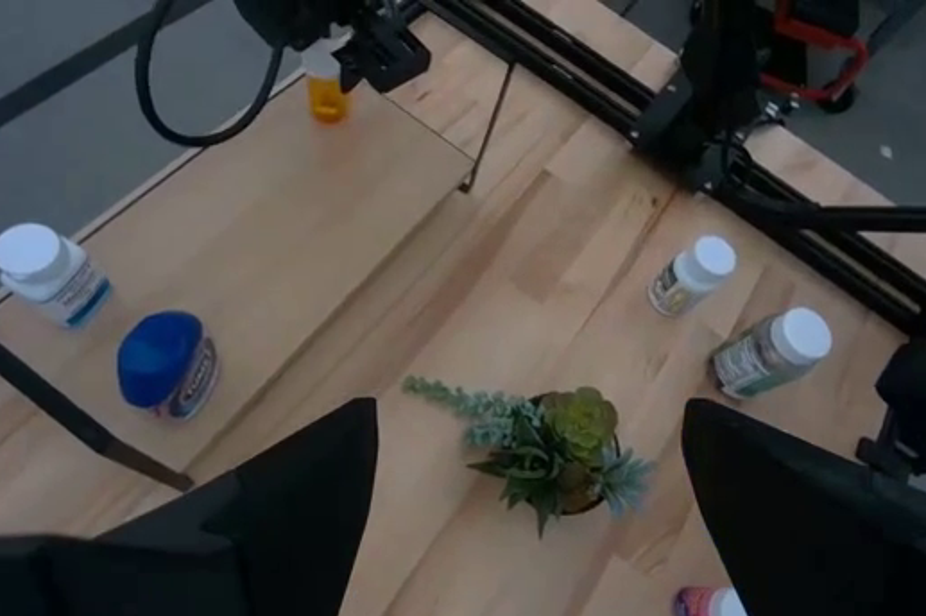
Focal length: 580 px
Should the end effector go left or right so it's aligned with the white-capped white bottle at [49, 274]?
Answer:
left
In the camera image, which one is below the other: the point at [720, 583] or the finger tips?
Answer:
the point at [720, 583]
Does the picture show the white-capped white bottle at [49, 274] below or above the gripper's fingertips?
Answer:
above
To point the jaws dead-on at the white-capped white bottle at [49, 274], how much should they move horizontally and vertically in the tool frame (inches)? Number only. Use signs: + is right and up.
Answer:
-12.2, -1.7
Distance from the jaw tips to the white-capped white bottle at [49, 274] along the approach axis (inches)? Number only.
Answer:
11.1
